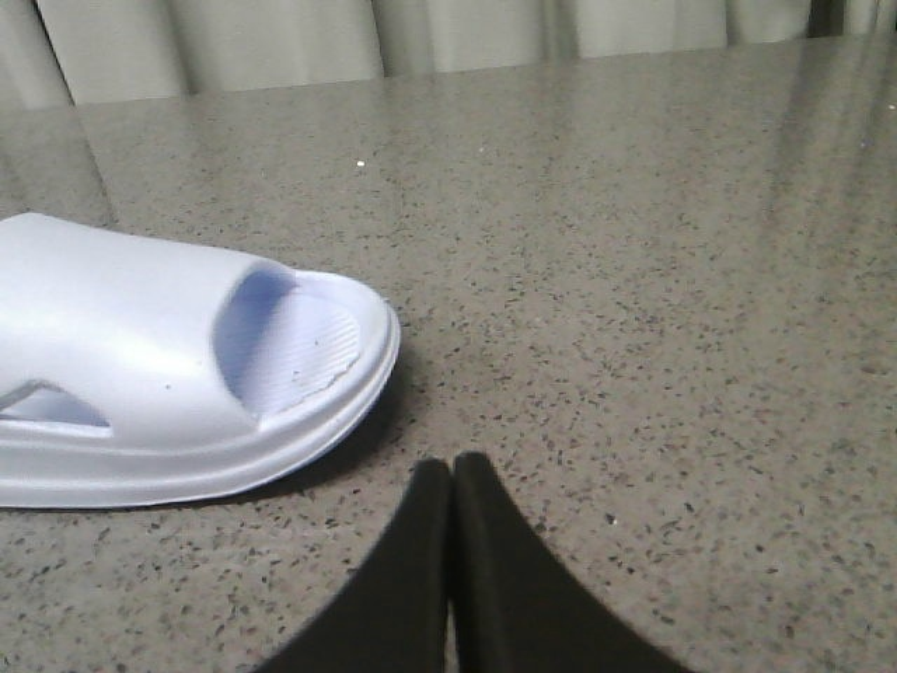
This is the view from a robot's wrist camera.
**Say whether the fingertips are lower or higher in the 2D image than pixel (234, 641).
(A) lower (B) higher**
(B)

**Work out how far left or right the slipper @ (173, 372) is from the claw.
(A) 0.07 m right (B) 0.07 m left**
(B)

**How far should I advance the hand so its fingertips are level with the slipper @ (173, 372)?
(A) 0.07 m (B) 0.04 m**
(A)

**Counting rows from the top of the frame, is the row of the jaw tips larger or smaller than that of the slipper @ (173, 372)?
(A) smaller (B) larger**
(B)

